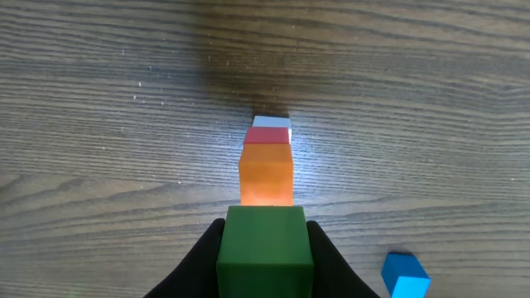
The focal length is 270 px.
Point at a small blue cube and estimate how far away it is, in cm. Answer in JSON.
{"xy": [406, 277], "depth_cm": 21.5}
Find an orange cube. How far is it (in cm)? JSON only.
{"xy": [266, 161], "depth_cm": 12.9}
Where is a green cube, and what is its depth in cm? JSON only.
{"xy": [266, 257], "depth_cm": 7.7}
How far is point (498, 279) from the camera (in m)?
0.245
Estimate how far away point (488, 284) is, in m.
0.248
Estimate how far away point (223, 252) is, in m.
0.079
